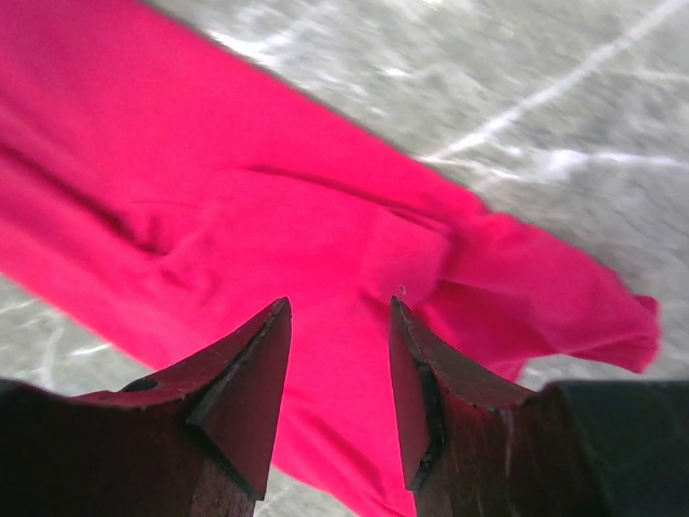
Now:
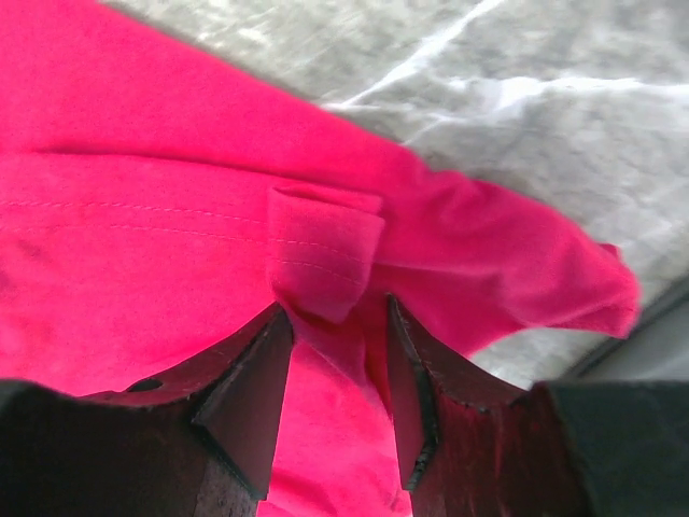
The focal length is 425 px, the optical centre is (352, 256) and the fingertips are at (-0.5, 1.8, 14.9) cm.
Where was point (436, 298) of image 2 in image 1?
[482, 310]
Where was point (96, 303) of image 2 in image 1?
[252, 267]
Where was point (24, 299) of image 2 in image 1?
[215, 257]
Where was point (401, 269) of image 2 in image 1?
[455, 284]
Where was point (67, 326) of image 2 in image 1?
[231, 281]
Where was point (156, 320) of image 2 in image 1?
[284, 287]
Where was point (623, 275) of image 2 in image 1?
[642, 317]
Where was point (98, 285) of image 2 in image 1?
[255, 256]
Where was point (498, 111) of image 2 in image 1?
[548, 173]
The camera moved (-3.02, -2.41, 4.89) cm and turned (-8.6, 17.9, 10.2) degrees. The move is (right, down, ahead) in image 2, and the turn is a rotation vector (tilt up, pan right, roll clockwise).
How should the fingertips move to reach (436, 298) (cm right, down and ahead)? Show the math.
Match in image 1: (482, 310)
Lens distortion: small
Corrected for the turn = (482, 310) rotated by (8.6, -17.9, -10.2) degrees = (347, 234)
Disparity in x = 347 - 436 = -89 px
Pixels from centre = 347 - 352 = -5 px
Depth = (focal length * move right - pixels from centre * move ahead) / disparity = (425 * (-3.02) - (-5) * 4.89) / (-89) = (-1283.5 - (-24.45)) / (-89) = -1259.05 / (-89) = 14.1 cm
Right of the camera = (x - centre x) * depth / focal length = (436 - 352) * 14.1 / 425 = 2.8 cm
Down from the camera = (y - centre y) * depth / focal length = (298 - 256) * 14.1 / 425 = 1.4 cm
From the fingertips = (right, down, depth) - fingertips = (2.8, 1.4, 14.1) - (-0.5, 1.8, 14.9) = (3.3, -0.4, -0.8) cm
If I closed now, would that point be between the fingertips? maybe
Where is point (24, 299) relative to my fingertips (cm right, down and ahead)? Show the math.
Match in image 1: (215, 257)
Lens distortion: small
Corrected for the turn = (215, 257) rotated by (8.6, -17.9, -10.2) degrees = (41, 229)
Disparity in y = 229 - 299 = -70 px
Pixels from centre = 229 - 256 = -27 px
Depth = (focal length * move down - pixels from centre * move ahead) / disparity = (425 * (-2.41) - (-27) * 4.89) / (-70) = (-1024.25 - (-132.03)) / (-70) = -892.22 / (-70) = 12.7 cm
Right of the camera: about -10.0 cm
Down from the camera: about 1.3 cm
From the fingertips = (right, down, depth) - fingertips = (-10.0, 1.3, 12.7) - (-0.5, 1.8, 14.9) = (-9.5, -0.5, -2.2) cm
If I closed now, would that point be between the fingertips? no
